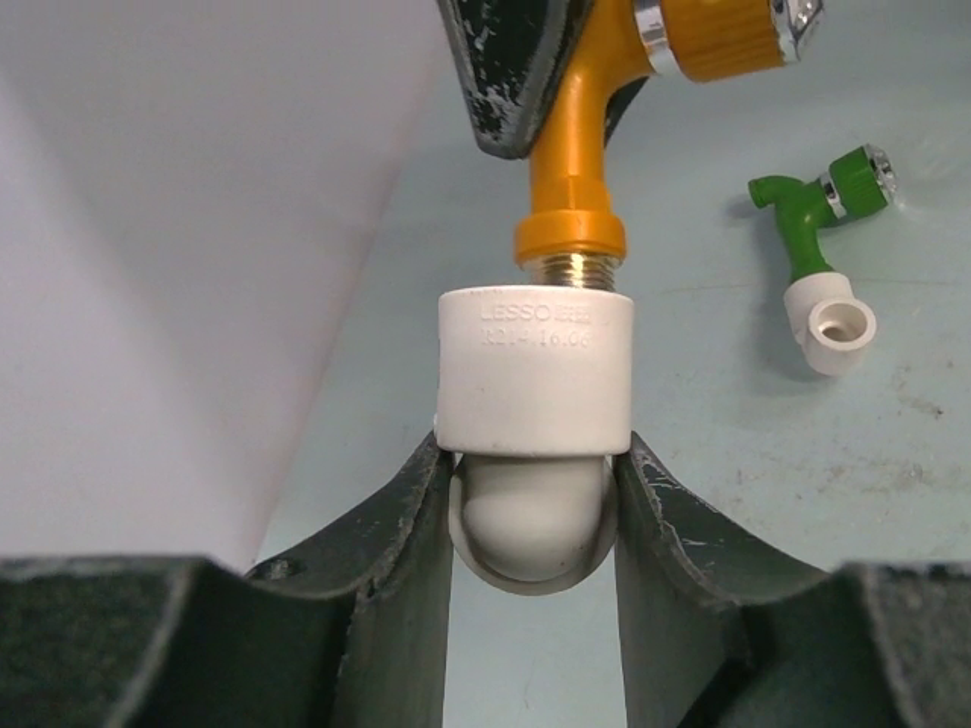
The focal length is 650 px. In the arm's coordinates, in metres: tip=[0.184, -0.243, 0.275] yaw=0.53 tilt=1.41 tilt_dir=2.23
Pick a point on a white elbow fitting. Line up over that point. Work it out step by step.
White elbow fitting: at (534, 340)
Going straight down, the gripper lands at: (856, 585)
Error right in the picture ≈ 0.027 m, ignoring height (the point only appears left of the landing spot because of the viewpoint)
Error up in the picture ≈ 0.001 m
Picture right, in the arm's axes = (cos(yaw), sin(yaw)) = (cos(0.53), sin(0.53)) = (0.863, 0.506)
Picture up, in the arm's axes = (-sin(yaw), cos(yaw)) = (-0.506, 0.863)
Move = error right × picture right + error up × picture up = 0.027 × (0.863, 0.506) + 0.001 × (-0.506, 0.863) = (0.023, 0.015) m
Target = tip + move = (0.184, -0.243) + (0.023, 0.015) = (0.207, -0.228) m
Distance to move = √(0.023² + 0.015²) = 0.027 m
Lined up already (within 0.02 m)? 0.027 ≥ 0.02, so no
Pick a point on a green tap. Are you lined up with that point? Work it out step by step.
Green tap: at (851, 193)
Going straight down, the gripper lands at: (856, 585)
Error right in the picture ≈ 0.052 m
Error up in the picture ≈ 0.212 m
Picture right, in the arm's axes = (cos(yaw), sin(yaw)) = (cos(0.53), sin(0.53)) = (0.863, 0.506)
Picture up, in the arm's axes = (-sin(yaw), cos(yaw)) = (-0.506, 0.863)
Move = error right × picture right + error up × picture up = 0.052 × (0.863, 0.506) + 0.212 × (-0.506, 0.863) = (-0.062, 0.209) m
Target = tip + move = (0.184, -0.243) + (-0.062, 0.209) = (0.122, -0.034) m
Distance to move = √((-0.062)² + 0.209²) = 0.218 m
Lined up (within 0.02 m)? 0.218 ≥ 0.02, so no
